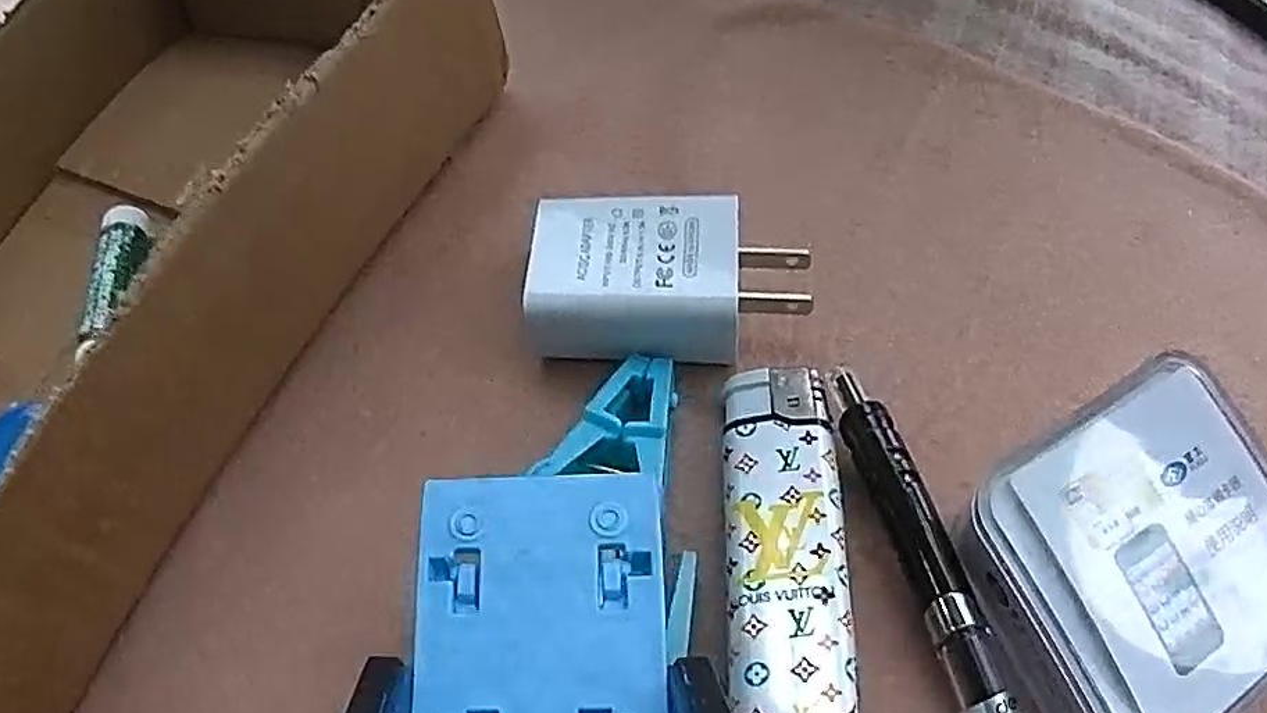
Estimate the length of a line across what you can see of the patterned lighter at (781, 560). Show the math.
Physical size ≈ 2.2 cm
Edge pixels: (727, 564), (845, 556)
Apparent size = √((845 - 727)² + (564 - 556)²) = 118 px
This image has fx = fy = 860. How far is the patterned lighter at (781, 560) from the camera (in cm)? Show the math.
Depth = focal length · physical size / apparent size = 860 · 2.2 / 118 = 16.0 cm
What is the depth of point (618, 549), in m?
0.126
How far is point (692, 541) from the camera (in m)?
0.177
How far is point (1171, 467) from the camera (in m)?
0.138
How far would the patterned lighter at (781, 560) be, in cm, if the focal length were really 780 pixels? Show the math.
Depth = focal length · physical size / apparent size = 780 · 2.2 / 118 = 14.5 cm
